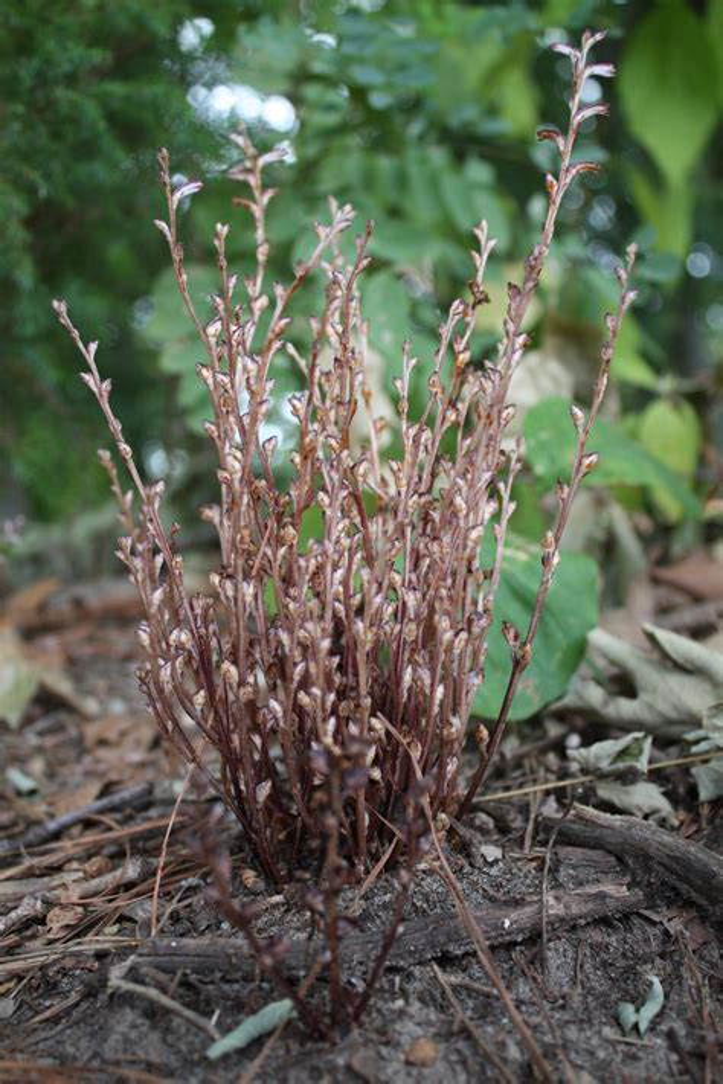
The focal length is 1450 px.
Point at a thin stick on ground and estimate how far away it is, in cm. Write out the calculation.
Pixel: (167, 1005)
Edge pixels: (112, 978), (220, 1032)
Span in the image = √((220 − 112)² + (1032 − 978)²) = 121 px
Physical span ≈ 2.9 cm
Depth = focal length × physical span ÷ span in the image = 1450 × 2.9 ÷ 121 = 34.8 cm
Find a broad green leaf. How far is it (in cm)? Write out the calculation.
Pixel: (551, 631)
Edge pixels: (513, 718), (563, 554)
Span in the image = √((563 − 513)² + (718 − 554)²) = 171 px
Physical span ≈ 5.6 cm
Depth = focal length × physical span ÷ span in the image = 1450 × 5.6 ÷ 171 = 47.5 cm
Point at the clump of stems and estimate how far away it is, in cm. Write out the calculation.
Pixel: (375, 567)
Edge pixels: (337, 994), (559, 49)
Span in the image = √((559 − 337)² + (994 − 49)²) = 971 px
Physical span ≈ 26.1 cm
Depth = focal length × physical span ÷ span in the image = 1450 × 26.1 ÷ 971 = 39.0 cm
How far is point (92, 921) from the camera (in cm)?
40.3
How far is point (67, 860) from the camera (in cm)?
45.0
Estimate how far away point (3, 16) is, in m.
0.574
